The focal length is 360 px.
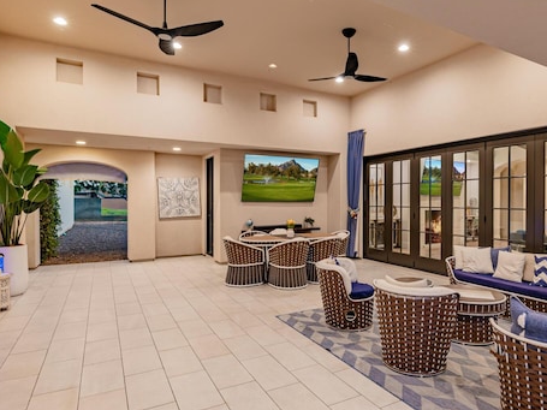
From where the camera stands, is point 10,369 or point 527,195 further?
point 527,195

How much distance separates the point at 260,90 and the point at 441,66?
12.8ft

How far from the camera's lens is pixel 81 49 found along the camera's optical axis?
684cm

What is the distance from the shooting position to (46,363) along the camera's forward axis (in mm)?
3634

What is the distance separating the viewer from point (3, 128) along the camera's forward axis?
5.85 m

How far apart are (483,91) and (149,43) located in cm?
580

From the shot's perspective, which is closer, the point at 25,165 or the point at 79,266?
the point at 25,165

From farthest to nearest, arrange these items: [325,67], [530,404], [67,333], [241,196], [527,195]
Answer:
[241,196] > [325,67] > [527,195] > [67,333] > [530,404]

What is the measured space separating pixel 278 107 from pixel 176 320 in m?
5.46

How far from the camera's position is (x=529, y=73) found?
5.08 metres

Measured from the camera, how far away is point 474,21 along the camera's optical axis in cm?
240

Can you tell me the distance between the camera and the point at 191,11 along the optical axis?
5.36 meters

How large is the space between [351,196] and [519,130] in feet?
14.1

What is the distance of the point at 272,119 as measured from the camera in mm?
8381

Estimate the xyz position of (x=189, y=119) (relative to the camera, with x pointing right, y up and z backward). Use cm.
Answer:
(-167, 174, -760)

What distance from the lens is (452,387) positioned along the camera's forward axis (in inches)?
107

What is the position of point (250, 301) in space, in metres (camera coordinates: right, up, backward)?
(-0.32, -1.45, -5.49)

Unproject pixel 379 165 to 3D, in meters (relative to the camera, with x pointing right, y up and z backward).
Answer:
(2.59, 0.96, -8.52)

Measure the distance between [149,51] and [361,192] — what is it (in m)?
5.48

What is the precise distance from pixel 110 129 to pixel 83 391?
200 inches

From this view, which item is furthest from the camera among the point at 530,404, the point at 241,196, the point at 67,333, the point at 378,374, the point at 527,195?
the point at 241,196

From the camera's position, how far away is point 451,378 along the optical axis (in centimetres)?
288

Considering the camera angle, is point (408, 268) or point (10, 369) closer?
point (10, 369)
